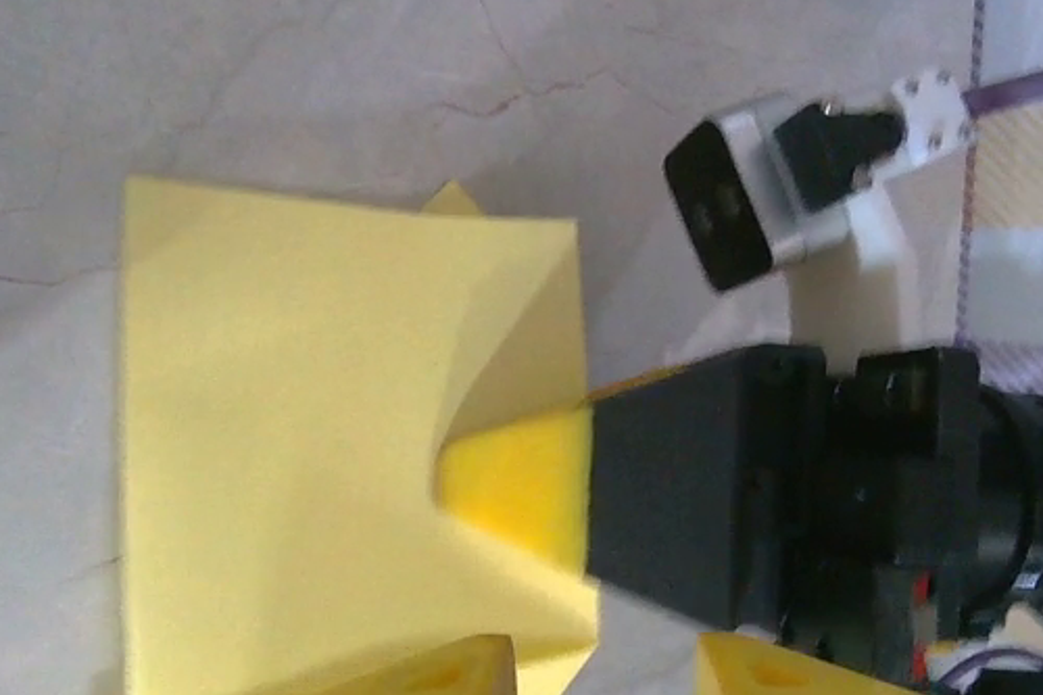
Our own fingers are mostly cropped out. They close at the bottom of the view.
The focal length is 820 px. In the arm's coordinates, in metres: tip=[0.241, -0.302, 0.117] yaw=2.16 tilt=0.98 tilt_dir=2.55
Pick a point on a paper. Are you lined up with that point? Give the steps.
Paper: at (286, 470)
Where the gripper would land if lowered vertically: (170, 522)
Gap right in the image ≈ 0.021 m
Gap up in the image ≈ 0.005 m
Image right, in the arm's axes = (cos(yaw), sin(yaw)) = (cos(2.16), sin(2.16)) = (-0.556, 0.831)
Image up, in the arm's axes = (-sin(yaw), cos(yaw)) = (-0.831, -0.556)
Move = gap right × image right + gap up × image up = 0.021 × (-0.556, 0.831) + 0.005 × (-0.831, -0.556) = (-0.016, 0.015) m
Goal = tip + move = (0.241, -0.302) + (-0.016, 0.015) = (0.225, -0.287) m
Distance to move = √((-0.016)² + 0.015²) = 0.022 m
Lined up (within 0.02 m)? 0.022 ≥ 0.02, so no
